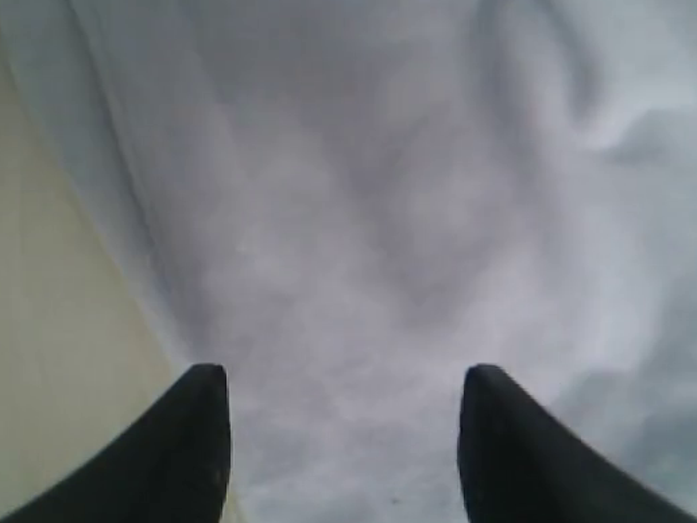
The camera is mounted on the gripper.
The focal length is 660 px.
depth of the spot at pixel [655, 6]
Tell me briefly.
=> 15.6 cm.
Determine the distance from the spot at pixel [200, 477] to the spot at pixel [572, 138]. Tell me briefly.
=> 11.0 cm
Could you estimate how far the spot at pixel [200, 477] is from the camera? Tell me briefly.
=> About 9.9 cm.
